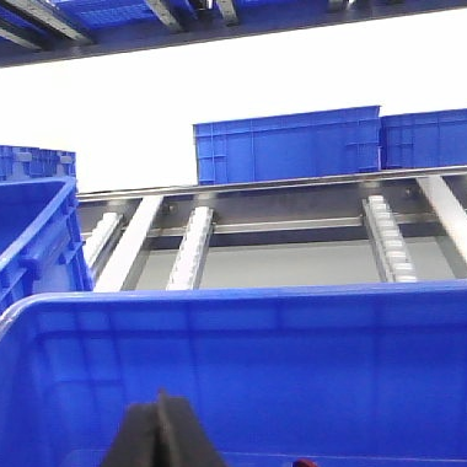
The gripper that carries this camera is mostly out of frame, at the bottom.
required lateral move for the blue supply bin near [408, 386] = Right
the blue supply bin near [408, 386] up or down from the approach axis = Down
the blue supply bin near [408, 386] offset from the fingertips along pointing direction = 31.3 centimeters
